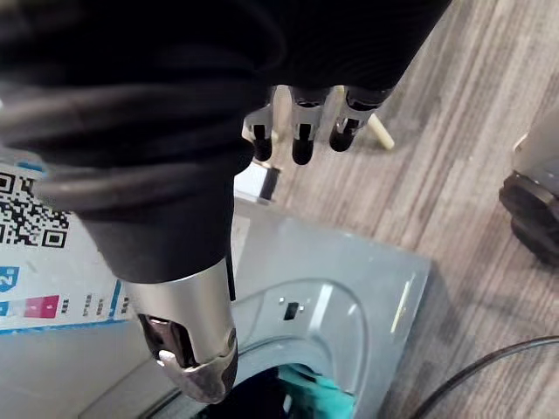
How much greater is the camera distance to the point at <426, 329> than to the point at <238, 154>?
A: 0.481 metres
B: 1.543 metres
C: 0.710 metres
D: 1.047 metres
Answer:
A
Tell me the distance from the viewpoint to the point at <365, 380>.
A: 1.510 metres
B: 0.420 metres
C: 2.861 metres
D: 0.796 metres
Answer:
B
Which of the point at <163, 85> and the point at <509, 128> is at the greater distance from the camera?
A: the point at <163, 85>
B: the point at <509, 128>
Answer:
B
The point at <509, 128> is how far from the point at <365, 380>?
A: 0.536 metres
B: 0.319 metres
Answer:
A
Estimate depth: the point at <99, 387>.
A: 0.231 metres
B: 0.124 metres
Answer:
B
Check whether the distance from the camera to the point at <177, 261> exceeds 0.1 metres.
A: No
B: Yes
Answer:
A
